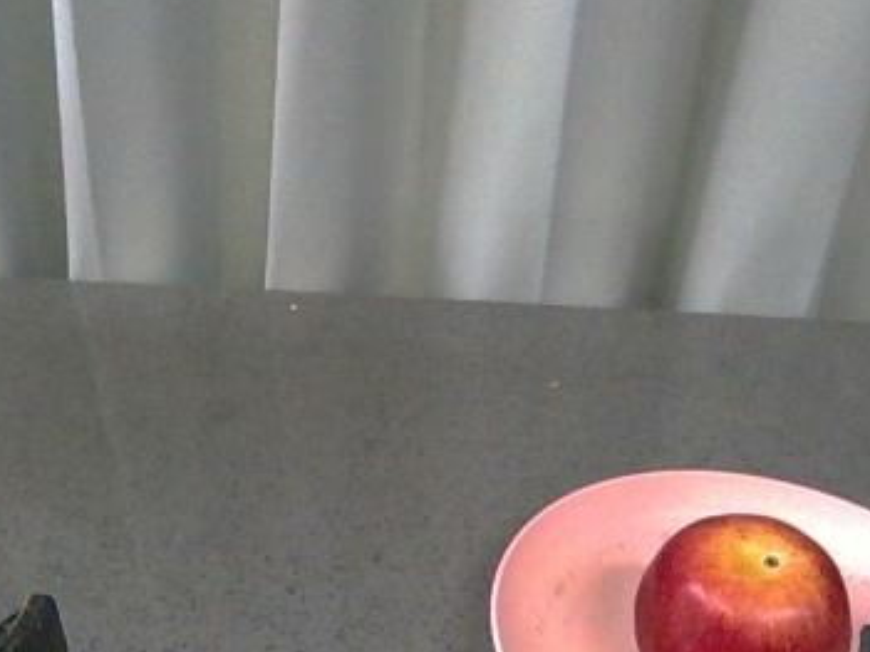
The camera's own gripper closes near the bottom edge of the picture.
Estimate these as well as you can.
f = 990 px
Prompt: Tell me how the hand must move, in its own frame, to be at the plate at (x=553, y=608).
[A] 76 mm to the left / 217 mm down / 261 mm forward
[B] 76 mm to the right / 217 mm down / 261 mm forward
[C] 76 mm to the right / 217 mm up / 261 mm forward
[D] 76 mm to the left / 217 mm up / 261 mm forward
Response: B

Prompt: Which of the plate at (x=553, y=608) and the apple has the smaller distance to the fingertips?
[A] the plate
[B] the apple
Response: B

